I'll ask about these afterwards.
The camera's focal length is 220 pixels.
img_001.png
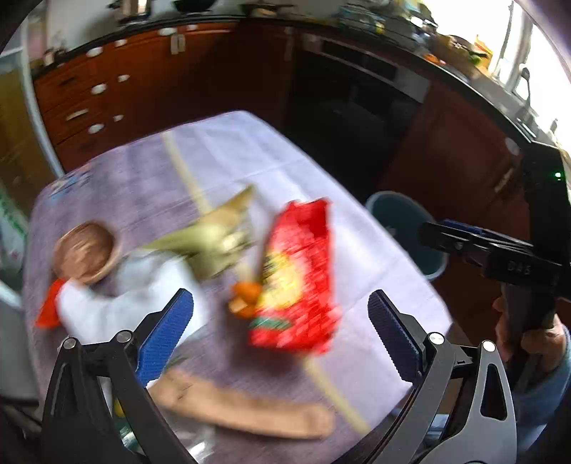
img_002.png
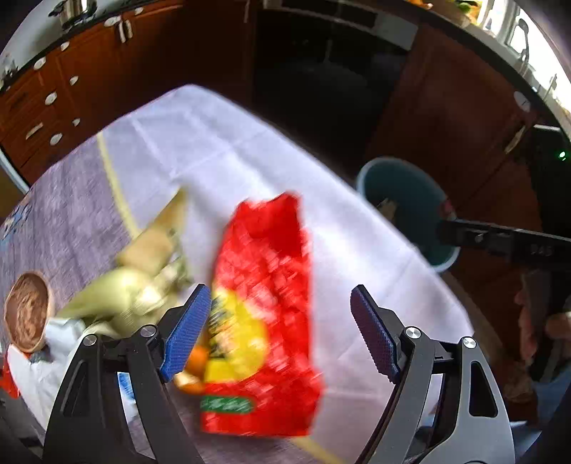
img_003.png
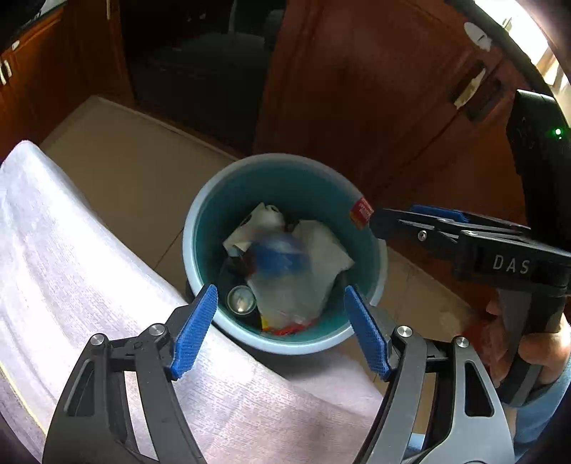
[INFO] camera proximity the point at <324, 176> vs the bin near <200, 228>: bin near <200, 228>
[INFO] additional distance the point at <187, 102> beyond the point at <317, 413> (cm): 46.8
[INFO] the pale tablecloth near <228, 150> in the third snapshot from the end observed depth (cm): 38.0
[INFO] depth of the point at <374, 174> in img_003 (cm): 50.1
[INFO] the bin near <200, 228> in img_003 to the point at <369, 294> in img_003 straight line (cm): 20.0
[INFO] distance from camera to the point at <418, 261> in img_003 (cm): 68.2
